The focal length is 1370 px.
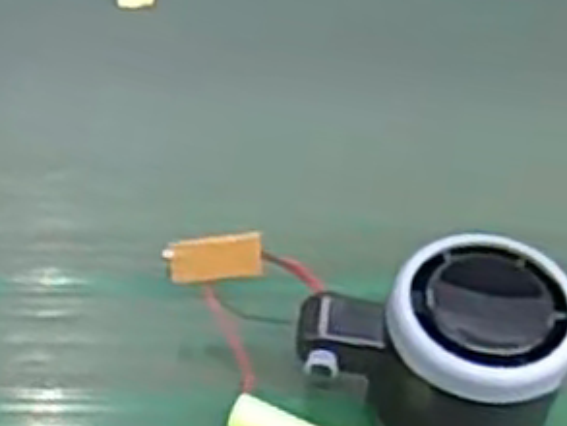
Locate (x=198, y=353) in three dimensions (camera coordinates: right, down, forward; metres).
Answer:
(-0.030, 0.049, 0.479)

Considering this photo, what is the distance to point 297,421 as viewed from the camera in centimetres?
44.7

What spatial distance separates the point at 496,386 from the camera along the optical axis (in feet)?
1.402

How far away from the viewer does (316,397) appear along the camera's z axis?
46.7 centimetres

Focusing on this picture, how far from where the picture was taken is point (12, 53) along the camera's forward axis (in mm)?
571

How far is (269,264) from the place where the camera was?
18.42 inches

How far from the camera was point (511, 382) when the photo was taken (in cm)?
42.7

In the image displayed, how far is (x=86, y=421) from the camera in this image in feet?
1.509

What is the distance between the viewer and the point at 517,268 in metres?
0.443

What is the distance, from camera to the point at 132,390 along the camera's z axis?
0.469m

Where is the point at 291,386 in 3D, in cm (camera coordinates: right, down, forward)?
(0.2, 5.9, 47.1)
